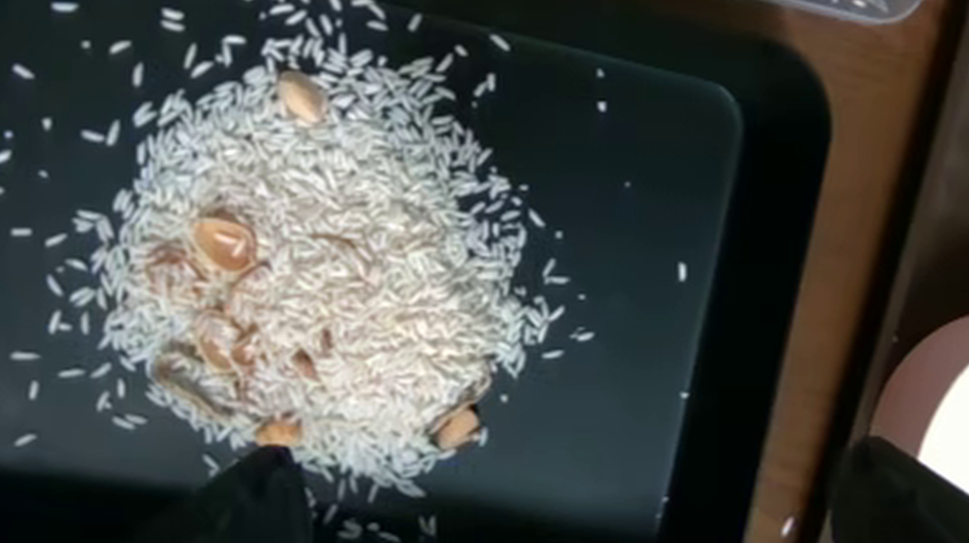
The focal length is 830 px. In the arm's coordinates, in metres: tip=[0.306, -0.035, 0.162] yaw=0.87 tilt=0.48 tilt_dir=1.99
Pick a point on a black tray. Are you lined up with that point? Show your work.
Black tray: pixel (708, 244)
Spot straight below the gripper: (441, 286)
Error right in the image ~ 0.090 m
Error up in the image ~ 0.012 m
Image right, in the arm's axes = (cos(yaw), sin(yaw)) = (cos(0.87), sin(0.87)) = (0.645, 0.764)
Image up, in the arm's axes = (-sin(yaw), cos(yaw)) = (-0.764, 0.645)
Move = error right * image right + error up * image up = 0.090 * (0.645, 0.764) + 0.012 * (-0.764, 0.645) = (0.049, 0.076) m
Goal = tip + move = (0.306, -0.035) + (0.049, 0.076) = (0.355, 0.041) m
Length of the move = sqrt(0.049**2 + 0.076**2) = 0.090 m
Lined up (within 0.02 m)? 0.090 >= 0.02, so no
